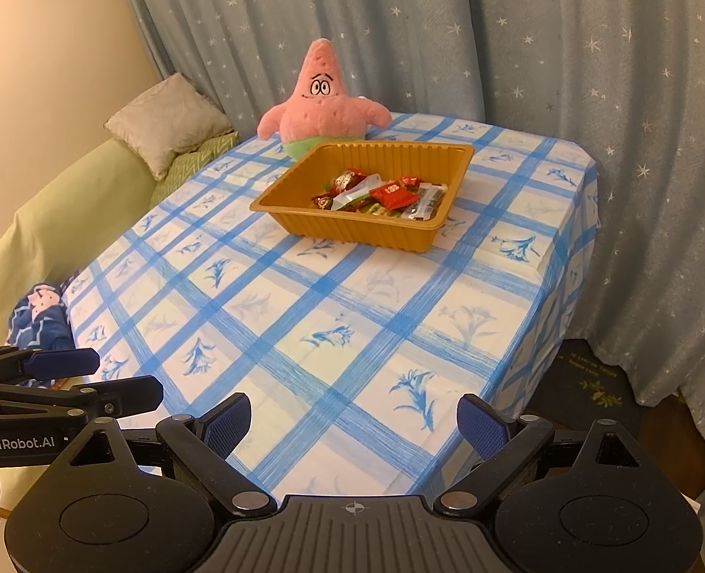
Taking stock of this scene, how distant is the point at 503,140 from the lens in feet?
2.050

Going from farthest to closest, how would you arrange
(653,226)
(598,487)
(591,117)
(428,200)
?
(653,226) > (591,117) > (428,200) > (598,487)

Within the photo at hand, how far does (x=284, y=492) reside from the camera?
0.874 feet

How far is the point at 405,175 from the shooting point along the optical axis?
55.0 cm

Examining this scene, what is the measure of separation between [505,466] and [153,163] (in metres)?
1.549

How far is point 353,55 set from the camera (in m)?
0.823

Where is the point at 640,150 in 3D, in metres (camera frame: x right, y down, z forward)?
(0.598, -0.300, 0.523)

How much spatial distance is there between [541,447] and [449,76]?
797mm

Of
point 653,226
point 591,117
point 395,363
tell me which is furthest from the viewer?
point 653,226

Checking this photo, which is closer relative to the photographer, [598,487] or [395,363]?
[598,487]

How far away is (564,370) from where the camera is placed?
1008mm

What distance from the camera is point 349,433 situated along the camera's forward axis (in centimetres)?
29.7

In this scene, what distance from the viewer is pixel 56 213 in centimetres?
108.2

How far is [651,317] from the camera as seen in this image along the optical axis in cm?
72.7

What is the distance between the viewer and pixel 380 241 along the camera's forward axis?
1.478 feet

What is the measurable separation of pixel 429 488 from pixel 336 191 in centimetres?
44.1

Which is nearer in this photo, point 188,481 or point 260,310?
point 188,481

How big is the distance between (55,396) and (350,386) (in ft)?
0.867

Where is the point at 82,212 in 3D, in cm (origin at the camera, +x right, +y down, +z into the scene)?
(-113.7, -33.7, 116.8)

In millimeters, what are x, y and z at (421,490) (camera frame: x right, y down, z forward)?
(57, 165, 253)

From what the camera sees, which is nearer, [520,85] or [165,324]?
[165,324]

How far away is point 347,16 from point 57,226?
1.335 meters

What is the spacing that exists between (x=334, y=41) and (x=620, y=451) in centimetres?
106.3
